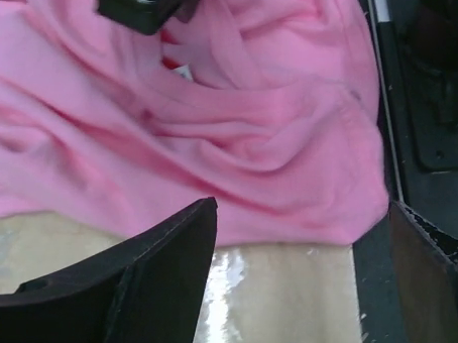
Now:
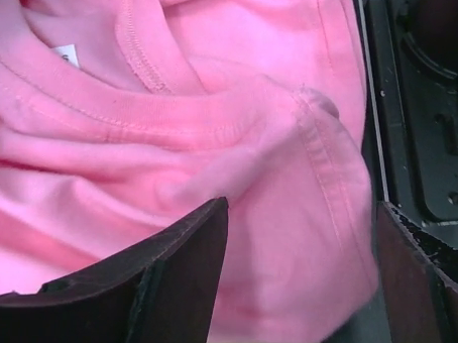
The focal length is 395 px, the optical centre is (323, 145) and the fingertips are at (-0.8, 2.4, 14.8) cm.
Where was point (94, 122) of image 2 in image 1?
[205, 112]
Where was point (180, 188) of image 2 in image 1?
[263, 146]
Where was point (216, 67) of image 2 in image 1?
[277, 71]
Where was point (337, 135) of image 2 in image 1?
[360, 111]
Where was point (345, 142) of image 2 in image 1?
[366, 116]
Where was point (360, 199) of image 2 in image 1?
[376, 151]
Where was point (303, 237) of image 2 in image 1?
[339, 176]
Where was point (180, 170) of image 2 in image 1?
[262, 136]
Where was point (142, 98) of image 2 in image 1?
[233, 94]
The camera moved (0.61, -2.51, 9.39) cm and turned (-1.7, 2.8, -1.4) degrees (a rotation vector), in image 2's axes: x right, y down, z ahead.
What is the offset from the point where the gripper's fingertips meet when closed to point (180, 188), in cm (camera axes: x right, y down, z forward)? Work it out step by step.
Same point in image 1: (263, 146)
Lens distortion: small
Without the rotation = (263, 146) rotated by (1.7, -2.8, 1.4) degrees = (243, 133)
Shift in x = 243 - 180 = 63 px
Pixels from centre = 243 - 323 = -80 px
Depth = (focal length * move right - pixels from centre * move ahead) / shift = (395 * 0.61 - (-80) * 9.39) / 63 = (240.95 - (-751.2)) / 63 = 992.15 / 63 = 15.7 cm
Right of the camera = (x - centre x) * depth / focal length = (180 - 323) * 15.7 / 395 = -5.7 cm
Down from the camera = (y - centre y) * depth / focal length = (188 - 145) * 15.7 / 395 = 1.7 cm
Offset = (right, down, depth) - fingertips = (-5.7, 1.7, 15.7) - (-0.8, 2.4, 14.8) = (-4.9, -0.7, 0.9) cm
If I closed now, would that point be between the fingertips? maybe
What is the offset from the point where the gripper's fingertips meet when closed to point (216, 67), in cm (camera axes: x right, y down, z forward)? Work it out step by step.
Same point in image 1: (277, 71)
Lens distortion: small
Without the rotation = (277, 71) rotated by (1.7, -2.8, 1.4) degrees = (259, 57)
Shift in x = 259 - 216 = 43 px
Pixels from centre = 259 - 323 = -64 px
Depth = (focal length * move right - pixels from centre * move ahead) / shift = (395 * 0.61 - (-64) * 9.39) / 43 = (240.95 - (-600.96)) / 43 = 841.91 / 43 = 19.6 cm
Right of the camera = (x - centre x) * depth / focal length = (216 - 323) * 19.6 / 395 = -5.3 cm
Down from the camera = (y - centre y) * depth / focal length = (67 - 145) * 19.6 / 395 = -3.9 cm
Offset = (right, down, depth) - fingertips = (-5.3, -3.9, 19.6) - (-0.8, 2.4, 14.8) = (-4.5, -6.3, 4.8) cm
If I closed now, would that point be between the fingertips? no
